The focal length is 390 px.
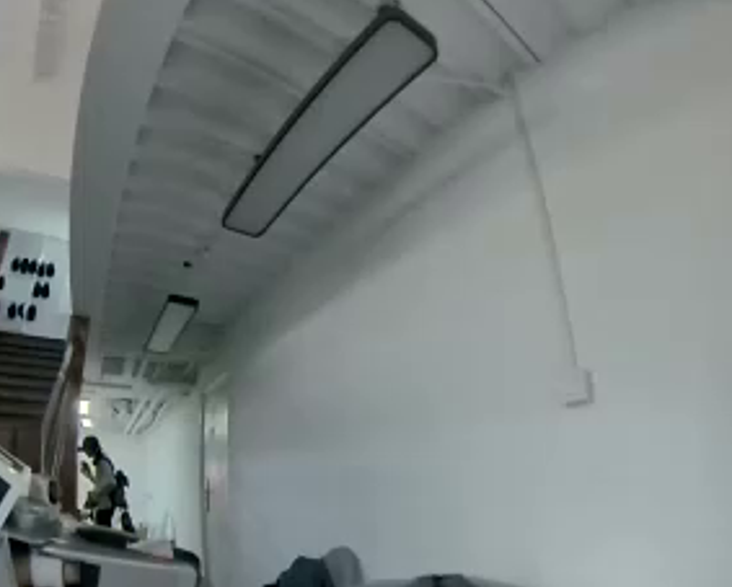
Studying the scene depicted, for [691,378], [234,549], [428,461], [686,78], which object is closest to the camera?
[691,378]

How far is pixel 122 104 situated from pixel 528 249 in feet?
5.648

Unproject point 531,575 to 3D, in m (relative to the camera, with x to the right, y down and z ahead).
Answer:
(0.442, 0.777, 0.832)

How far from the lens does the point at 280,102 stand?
1.662 m

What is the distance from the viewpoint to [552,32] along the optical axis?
4.202 ft

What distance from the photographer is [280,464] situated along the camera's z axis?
87.88 inches

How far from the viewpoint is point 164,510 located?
4799mm

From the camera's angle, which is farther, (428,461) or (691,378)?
(428,461)

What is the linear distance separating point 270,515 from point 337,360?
1186 millimetres

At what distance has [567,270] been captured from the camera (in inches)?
41.09

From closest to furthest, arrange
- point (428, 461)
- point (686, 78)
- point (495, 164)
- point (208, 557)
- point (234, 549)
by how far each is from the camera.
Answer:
point (686, 78) < point (428, 461) < point (495, 164) < point (234, 549) < point (208, 557)

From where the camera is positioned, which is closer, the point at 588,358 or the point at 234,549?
the point at 588,358

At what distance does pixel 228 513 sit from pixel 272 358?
143.6 centimetres

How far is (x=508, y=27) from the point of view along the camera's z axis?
1.294 meters

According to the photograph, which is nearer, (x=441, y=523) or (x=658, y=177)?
(x=658, y=177)

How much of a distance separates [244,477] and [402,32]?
9.245ft

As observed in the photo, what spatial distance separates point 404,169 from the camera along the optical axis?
75.17 inches

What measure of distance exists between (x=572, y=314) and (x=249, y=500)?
2525 millimetres

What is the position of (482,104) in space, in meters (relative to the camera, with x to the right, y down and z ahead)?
(0.457, -0.810, 1.572)

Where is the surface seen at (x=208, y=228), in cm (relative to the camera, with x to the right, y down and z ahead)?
(-96.6, -41.1, 243.3)

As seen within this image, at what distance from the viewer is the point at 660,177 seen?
34.54 inches

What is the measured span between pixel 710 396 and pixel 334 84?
4.256ft

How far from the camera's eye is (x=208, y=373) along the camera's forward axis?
13.108ft
